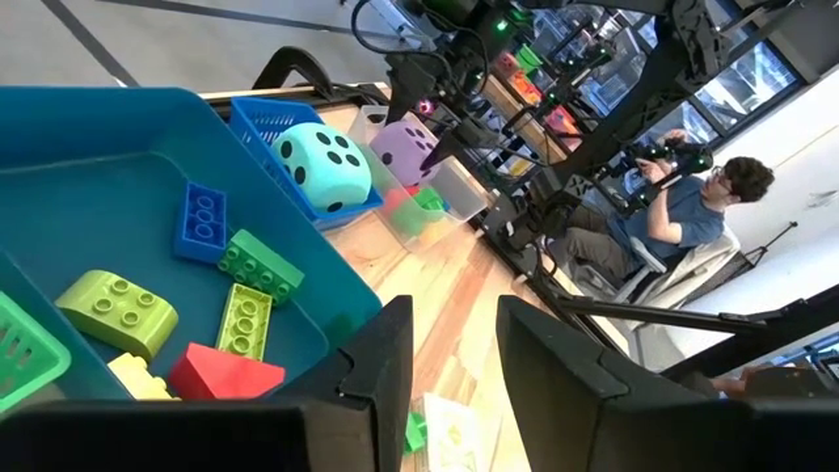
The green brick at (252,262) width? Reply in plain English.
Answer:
I'd put it at 1.3 inches.
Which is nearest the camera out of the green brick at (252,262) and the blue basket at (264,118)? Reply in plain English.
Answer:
The green brick is the nearer one.
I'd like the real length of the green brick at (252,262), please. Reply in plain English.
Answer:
About 2.3 inches.
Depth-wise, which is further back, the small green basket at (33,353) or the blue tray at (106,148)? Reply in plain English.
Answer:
Farther: the blue tray
